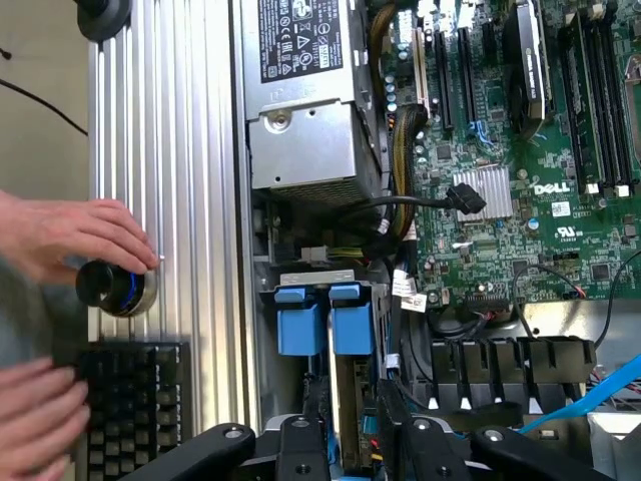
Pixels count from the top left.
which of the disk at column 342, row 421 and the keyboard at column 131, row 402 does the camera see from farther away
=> The keyboard is the more distant one.
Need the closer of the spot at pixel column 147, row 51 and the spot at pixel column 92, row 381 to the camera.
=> Closer: the spot at pixel column 92, row 381
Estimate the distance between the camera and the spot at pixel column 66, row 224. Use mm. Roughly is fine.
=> Depth: 383 millimetres.
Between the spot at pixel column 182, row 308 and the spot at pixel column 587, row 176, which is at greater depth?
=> It would be the spot at pixel column 182, row 308.
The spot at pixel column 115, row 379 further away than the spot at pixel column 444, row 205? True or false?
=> True.
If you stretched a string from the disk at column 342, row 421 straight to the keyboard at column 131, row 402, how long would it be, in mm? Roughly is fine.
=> 269 millimetres or so.
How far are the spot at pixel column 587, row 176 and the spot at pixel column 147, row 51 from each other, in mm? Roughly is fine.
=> Somewhere around 485 millimetres.
